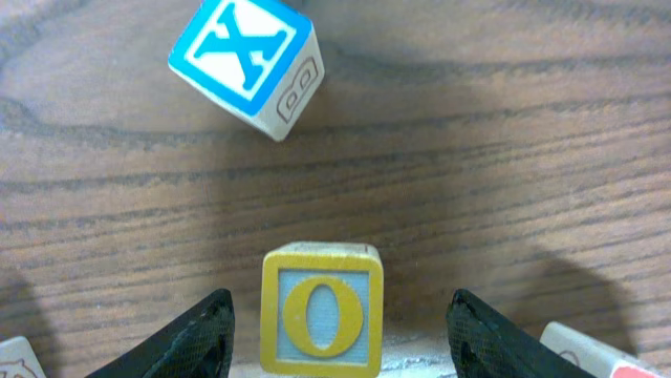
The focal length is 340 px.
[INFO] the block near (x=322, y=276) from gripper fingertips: 0.8in
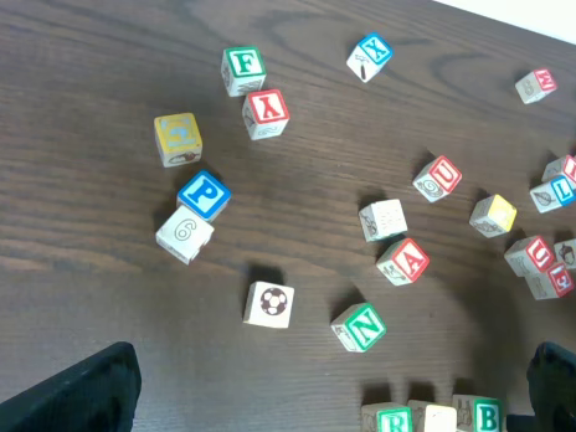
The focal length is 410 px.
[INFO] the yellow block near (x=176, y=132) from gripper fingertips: 10.5in
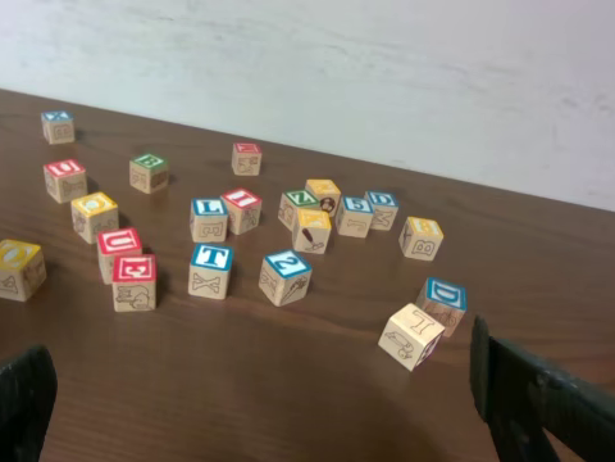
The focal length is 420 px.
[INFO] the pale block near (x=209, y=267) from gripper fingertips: 8.6in
